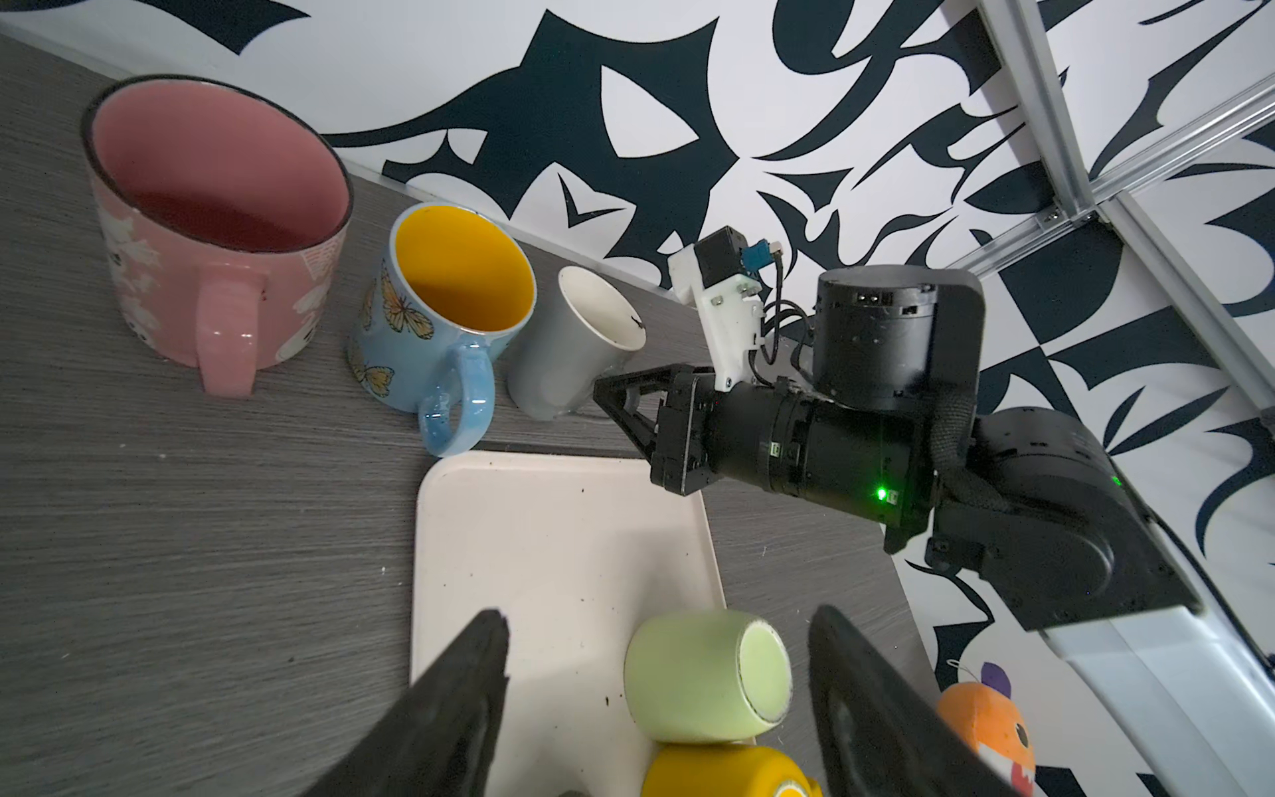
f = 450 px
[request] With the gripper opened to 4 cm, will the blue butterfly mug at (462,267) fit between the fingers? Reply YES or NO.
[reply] NO
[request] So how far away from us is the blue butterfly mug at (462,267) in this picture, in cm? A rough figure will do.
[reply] Depth: 29 cm.
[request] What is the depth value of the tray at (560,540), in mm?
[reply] Somewhere near 349 mm.
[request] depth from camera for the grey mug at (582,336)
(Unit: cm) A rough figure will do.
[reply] The camera is 31 cm from the grey mug at (582,336).
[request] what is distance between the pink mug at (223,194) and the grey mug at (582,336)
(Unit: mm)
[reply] About 201 mm apart.
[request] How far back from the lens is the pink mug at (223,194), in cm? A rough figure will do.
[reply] The depth is 23 cm.
